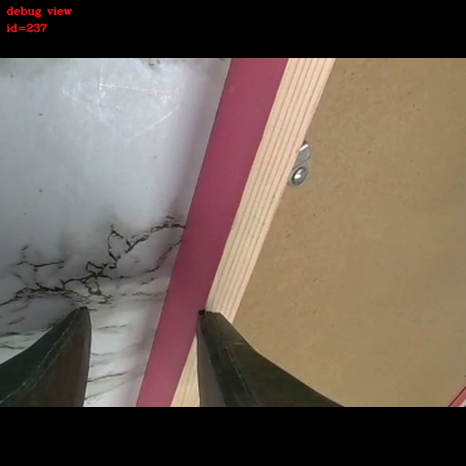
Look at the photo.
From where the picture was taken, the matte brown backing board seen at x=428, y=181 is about 184 millimetres away.
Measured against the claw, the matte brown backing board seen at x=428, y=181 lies right.
